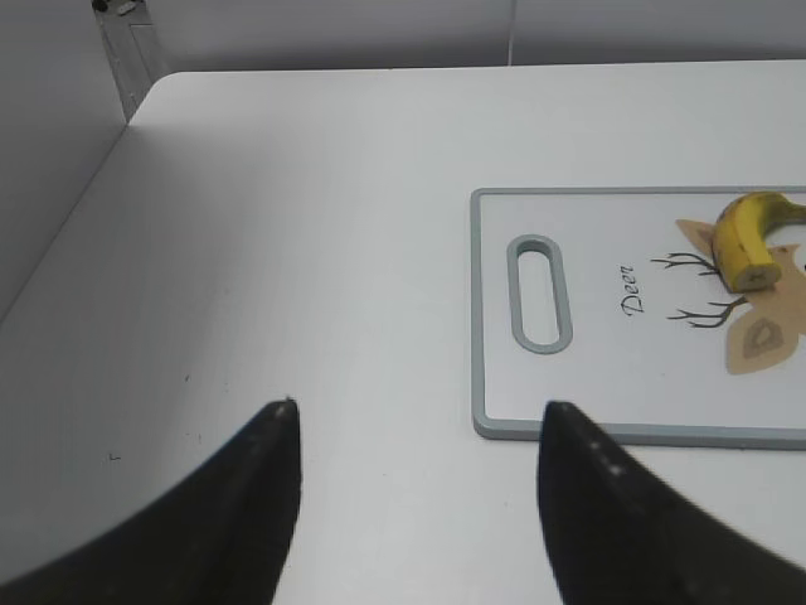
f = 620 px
which way to nudge the arm for the board near (477,316), left or right
Tell me briefly. -> Pretty sure it's right.
Please estimate how far the board near (477,316) lies ahead of the gripper tips along its pointing axis. Tell me briefly. -> 30.1cm forward.
